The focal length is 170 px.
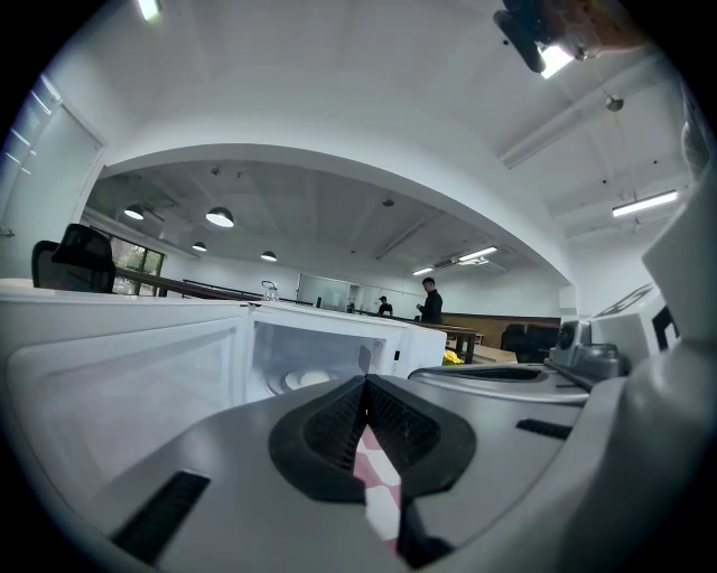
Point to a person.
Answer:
(431, 299)

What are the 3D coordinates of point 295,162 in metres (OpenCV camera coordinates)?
(-0.538, -1.070, 1.171)

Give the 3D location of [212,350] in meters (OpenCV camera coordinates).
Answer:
(-0.207, 0.086, 0.187)

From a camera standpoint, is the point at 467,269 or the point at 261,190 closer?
the point at 261,190

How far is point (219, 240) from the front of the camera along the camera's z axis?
14.061 ft

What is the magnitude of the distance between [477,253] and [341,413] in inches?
180.84

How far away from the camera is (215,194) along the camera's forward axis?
8.863 feet

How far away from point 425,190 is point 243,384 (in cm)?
171.7

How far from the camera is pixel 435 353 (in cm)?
35.7

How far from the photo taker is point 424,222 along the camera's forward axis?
10.741 feet

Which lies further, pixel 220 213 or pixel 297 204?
pixel 297 204

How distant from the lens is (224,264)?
174.05 inches

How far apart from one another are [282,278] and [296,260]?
691 millimetres

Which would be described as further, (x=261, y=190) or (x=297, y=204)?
(x=297, y=204)

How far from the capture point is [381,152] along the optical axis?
1.21 metres

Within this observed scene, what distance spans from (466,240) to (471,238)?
0.352 ft

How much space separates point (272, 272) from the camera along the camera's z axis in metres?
4.85

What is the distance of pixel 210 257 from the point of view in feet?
14.02
